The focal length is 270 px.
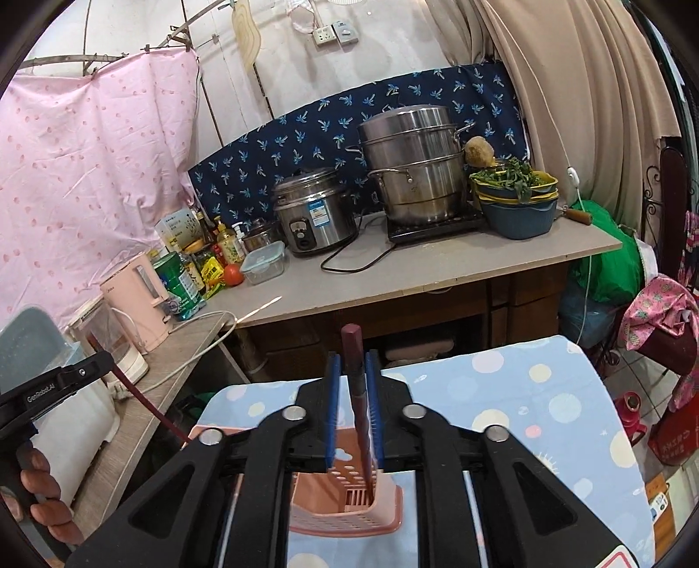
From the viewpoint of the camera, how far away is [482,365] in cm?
35.6

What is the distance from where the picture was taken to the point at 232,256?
0.988 m

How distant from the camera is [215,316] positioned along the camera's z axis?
65.6 cm

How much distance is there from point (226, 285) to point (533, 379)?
0.943 metres

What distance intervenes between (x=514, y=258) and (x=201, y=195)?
1.279 metres

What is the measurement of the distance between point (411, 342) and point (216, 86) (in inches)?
57.99

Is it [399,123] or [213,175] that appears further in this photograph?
[213,175]

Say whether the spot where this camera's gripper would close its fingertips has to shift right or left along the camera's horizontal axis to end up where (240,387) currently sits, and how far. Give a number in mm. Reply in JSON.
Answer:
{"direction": "left", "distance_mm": 222}

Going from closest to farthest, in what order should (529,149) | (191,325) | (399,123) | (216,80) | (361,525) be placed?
(361,525) → (399,123) → (191,325) → (529,149) → (216,80)

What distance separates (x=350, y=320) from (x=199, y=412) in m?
0.501

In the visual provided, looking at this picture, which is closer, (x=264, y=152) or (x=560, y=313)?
(x=560, y=313)

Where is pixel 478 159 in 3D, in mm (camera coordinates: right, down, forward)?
(385, -407, 683)

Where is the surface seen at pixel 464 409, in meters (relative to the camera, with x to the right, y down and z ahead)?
(0.146, 0.150, 0.307)

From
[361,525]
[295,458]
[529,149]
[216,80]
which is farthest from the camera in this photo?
[216,80]

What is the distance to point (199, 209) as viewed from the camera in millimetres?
1125

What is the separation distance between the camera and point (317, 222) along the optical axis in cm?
80.7

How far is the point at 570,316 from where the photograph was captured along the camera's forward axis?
0.714 metres

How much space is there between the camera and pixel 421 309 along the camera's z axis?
0.693 m

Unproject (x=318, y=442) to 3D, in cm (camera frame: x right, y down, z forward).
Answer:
(-0.9, 4.0, 6.4)

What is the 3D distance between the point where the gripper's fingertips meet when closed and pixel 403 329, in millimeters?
624

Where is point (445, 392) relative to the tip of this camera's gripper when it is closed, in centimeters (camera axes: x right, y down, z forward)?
(12.9, 10.0, 21.2)

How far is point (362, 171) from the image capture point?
0.991m

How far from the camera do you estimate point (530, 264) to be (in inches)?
19.39

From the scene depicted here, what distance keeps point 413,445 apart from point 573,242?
70.6 centimetres

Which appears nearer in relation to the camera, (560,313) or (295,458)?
(295,458)

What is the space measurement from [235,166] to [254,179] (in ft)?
0.358

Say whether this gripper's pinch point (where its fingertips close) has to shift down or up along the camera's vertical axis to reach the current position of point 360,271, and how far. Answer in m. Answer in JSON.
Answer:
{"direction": "up", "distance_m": 0.092}
